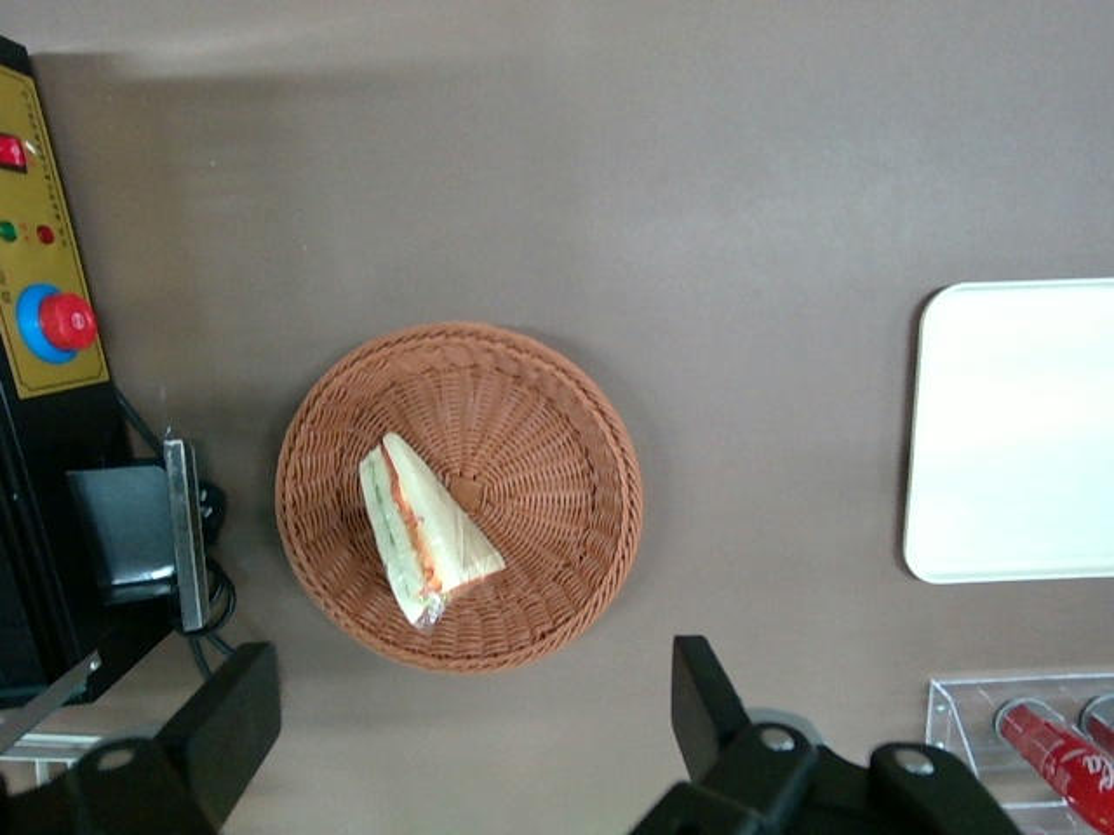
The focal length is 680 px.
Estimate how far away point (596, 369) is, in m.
0.57
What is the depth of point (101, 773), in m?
0.10
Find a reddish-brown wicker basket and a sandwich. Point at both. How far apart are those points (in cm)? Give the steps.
Reddish-brown wicker basket: pixel (509, 421), depth ≈ 56.5 cm
Sandwich: pixel (436, 552), depth ≈ 49.0 cm
Difference across the image ≈ 10.6 cm
Depth difference = 56.5 - 49.0 = 7.5 cm
Distance = √(difference across the image² + depth difference²) = √(10.6² + 7.5²) = 13.0 cm
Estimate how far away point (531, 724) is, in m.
0.64
